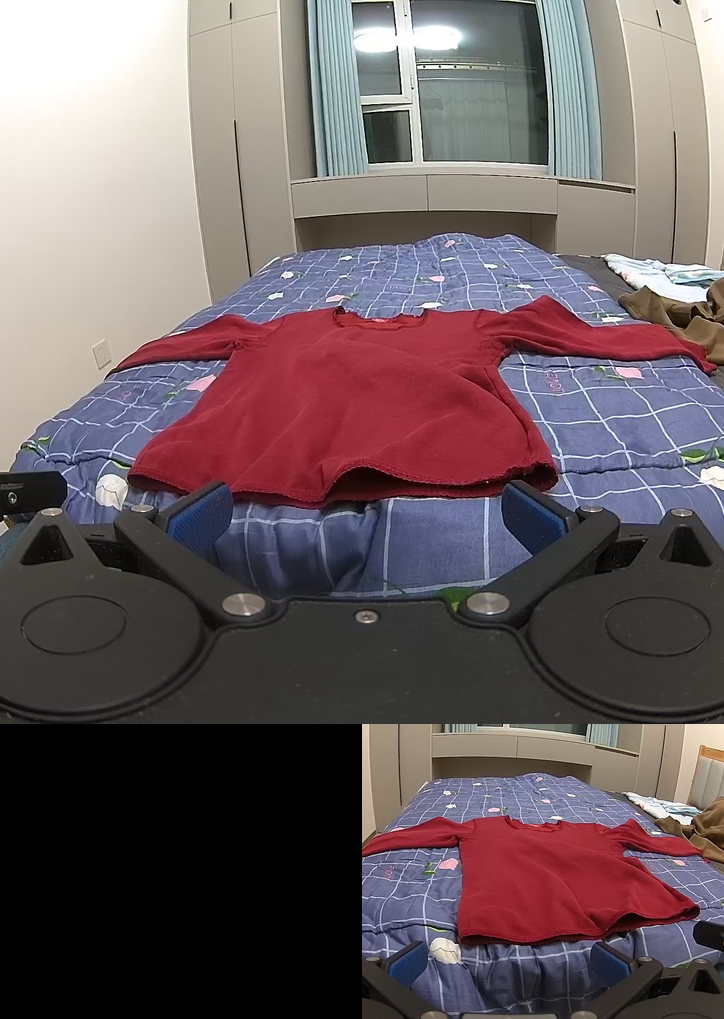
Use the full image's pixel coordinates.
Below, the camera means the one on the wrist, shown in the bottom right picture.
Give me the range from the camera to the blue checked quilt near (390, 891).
0.4 m.

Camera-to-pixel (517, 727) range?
2.5 m.

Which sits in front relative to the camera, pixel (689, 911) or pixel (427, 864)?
Pixel (689, 911).

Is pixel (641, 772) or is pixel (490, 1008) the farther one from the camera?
Pixel (641, 772).

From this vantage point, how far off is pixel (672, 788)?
2.4 m.

